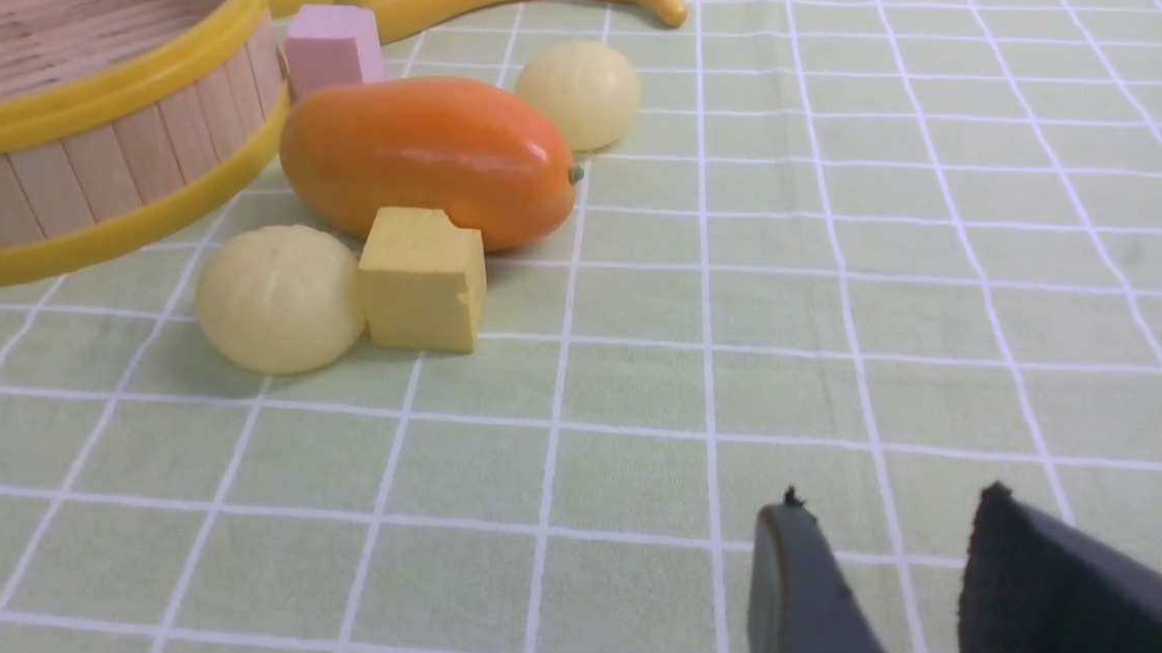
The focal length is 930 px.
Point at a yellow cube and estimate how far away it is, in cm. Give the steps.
Location: (424, 258)
Edges: (417, 348), (427, 210)
Span in the image = √((427 - 417)² + (348 - 210)²) = 138 px
Physical span ≈ 4.5 cm
Distance = focal length × physical span / span in the image = 930 × 4.5 / 138 = 30.3 cm
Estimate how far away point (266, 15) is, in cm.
38.9
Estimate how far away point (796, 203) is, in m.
0.358
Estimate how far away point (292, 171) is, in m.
0.335
